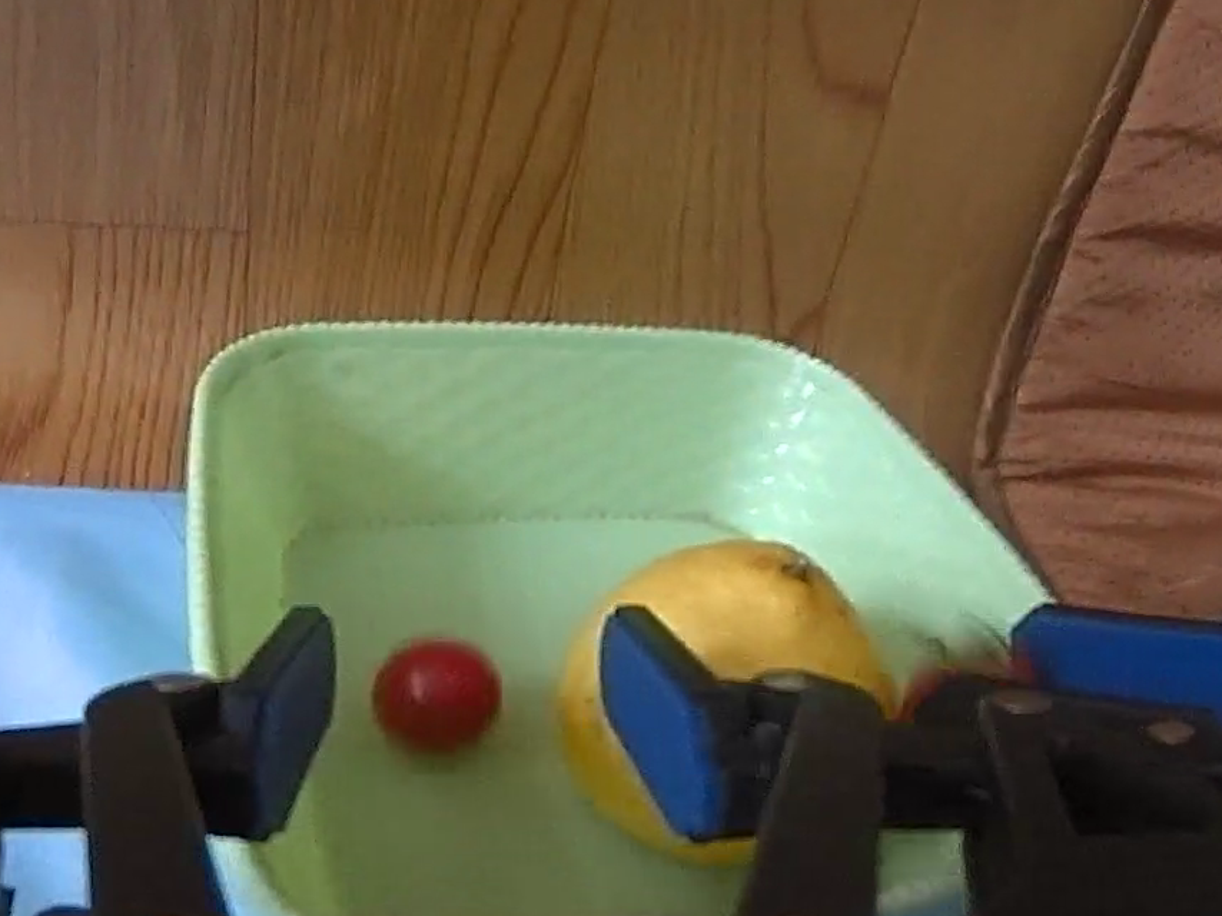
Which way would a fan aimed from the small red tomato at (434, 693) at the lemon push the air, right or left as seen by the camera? right
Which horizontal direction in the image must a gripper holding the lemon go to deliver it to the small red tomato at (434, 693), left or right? left
